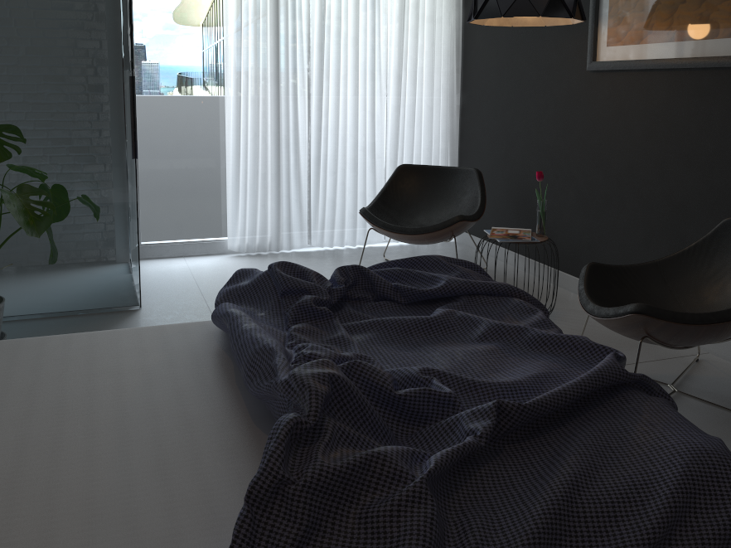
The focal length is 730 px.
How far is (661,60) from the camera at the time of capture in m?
3.56

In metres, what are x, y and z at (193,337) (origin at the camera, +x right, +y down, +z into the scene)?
(-0.54, 0.20, 2.35)

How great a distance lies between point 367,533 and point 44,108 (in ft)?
10.4

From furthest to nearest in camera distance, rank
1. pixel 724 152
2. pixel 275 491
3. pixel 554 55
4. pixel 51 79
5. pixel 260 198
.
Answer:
pixel 260 198, pixel 554 55, pixel 51 79, pixel 724 152, pixel 275 491

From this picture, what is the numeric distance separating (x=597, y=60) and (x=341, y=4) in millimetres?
1964

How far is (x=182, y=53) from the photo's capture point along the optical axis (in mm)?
4993

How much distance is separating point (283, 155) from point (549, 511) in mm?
4275

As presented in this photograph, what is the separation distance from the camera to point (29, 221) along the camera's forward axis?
283cm

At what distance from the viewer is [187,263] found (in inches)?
201

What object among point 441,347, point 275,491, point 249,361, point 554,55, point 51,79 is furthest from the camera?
point 554,55

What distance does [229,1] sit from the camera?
488 centimetres

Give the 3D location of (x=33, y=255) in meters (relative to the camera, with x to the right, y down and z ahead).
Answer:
(-1.73, -0.10, 3.82)

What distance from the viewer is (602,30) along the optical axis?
3.99 meters

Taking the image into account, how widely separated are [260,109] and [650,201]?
2.74m

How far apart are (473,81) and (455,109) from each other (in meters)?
0.30

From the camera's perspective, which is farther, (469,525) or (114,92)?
(114,92)

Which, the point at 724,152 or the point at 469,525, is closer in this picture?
the point at 469,525

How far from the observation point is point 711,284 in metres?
3.16

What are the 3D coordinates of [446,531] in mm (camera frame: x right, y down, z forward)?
(140, 443, 1319)

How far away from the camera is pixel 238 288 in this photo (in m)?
2.39

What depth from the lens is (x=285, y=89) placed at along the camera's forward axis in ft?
17.0

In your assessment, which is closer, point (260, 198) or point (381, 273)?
point (381, 273)

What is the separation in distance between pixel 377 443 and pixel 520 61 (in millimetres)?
3927
